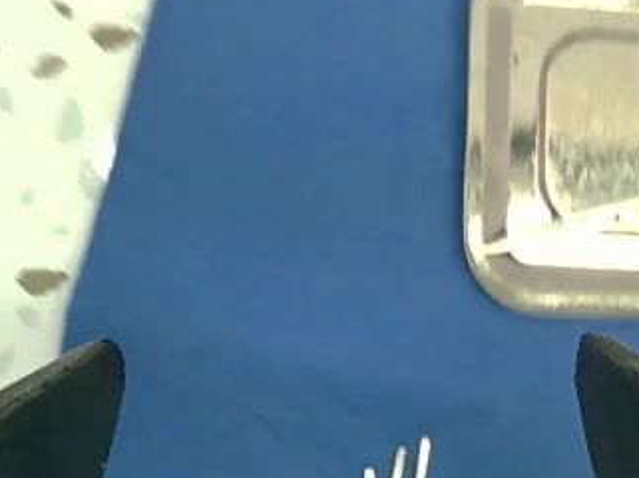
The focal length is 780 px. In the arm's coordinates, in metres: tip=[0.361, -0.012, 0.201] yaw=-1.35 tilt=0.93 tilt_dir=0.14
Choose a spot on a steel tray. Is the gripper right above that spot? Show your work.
Steel tray: at (494, 116)
Spot straight below the gripper: (320, 316)
Error right in the image ≈ 0.076 m
Error up in the image ≈ 0.087 m
Image right, in the arm's axes = (cos(yaw), sin(yaw)) = (cos(-1.35), sin(-1.35)) = (0.219, -0.976)
Image up, in the arm's axes = (-sin(yaw), cos(yaw)) = (0.976, 0.219)
Move = error right * image right + error up * image up = 0.076 * (0.219, -0.976) + 0.087 * (0.976, 0.219) = (0.102, -0.055) m
Target = tip + move = (0.361, -0.012) + (0.102, -0.055) = (0.463, -0.067) m
Length of the move = sqrt(0.102^2 + (-0.055)^2) = 0.116 m
Lined up (within 0.02 m)? 0.116 >= 0.02, so no
